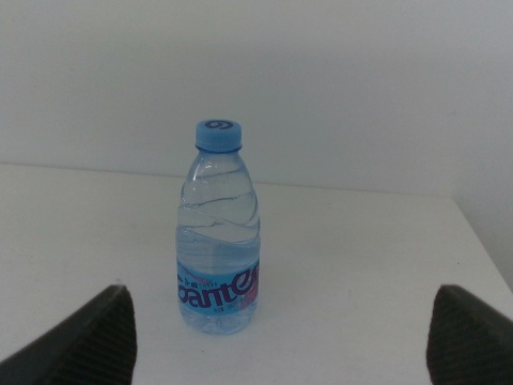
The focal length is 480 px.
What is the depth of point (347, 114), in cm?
60.4
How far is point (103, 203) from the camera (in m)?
0.575
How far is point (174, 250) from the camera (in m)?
0.488
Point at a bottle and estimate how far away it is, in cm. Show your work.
Location: (218, 219)
Opposite edges: (176, 227), (259, 227)
Span in pixels = 259 - 176 = 83 px
Real span: about 6.0 cm
Depth = focal length * real span / span in pixels = 480 * 6.0 / 83 = 34.7 cm
